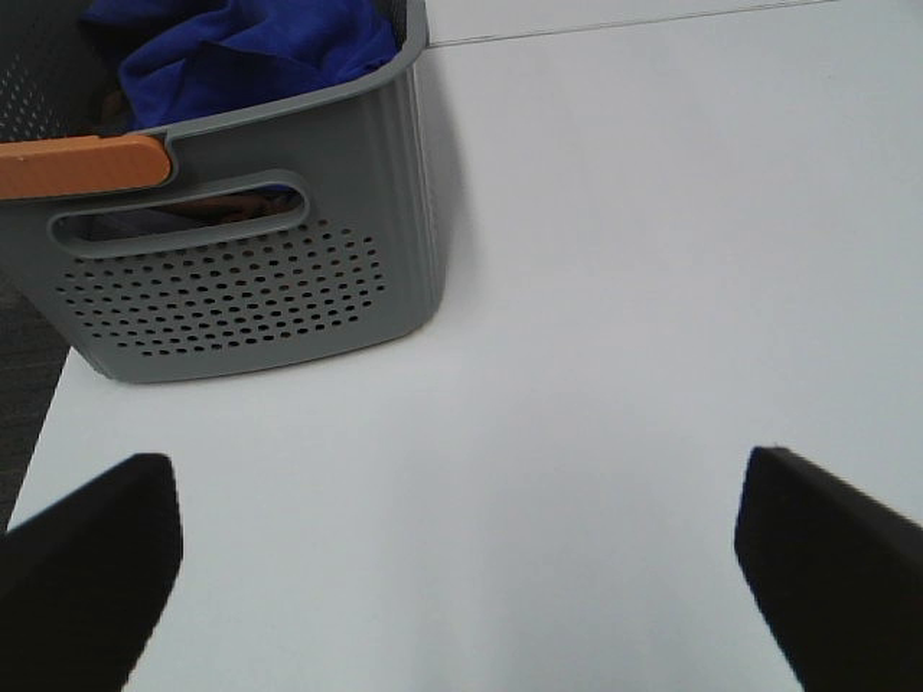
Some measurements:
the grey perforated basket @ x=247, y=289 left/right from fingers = Left: 111 mm
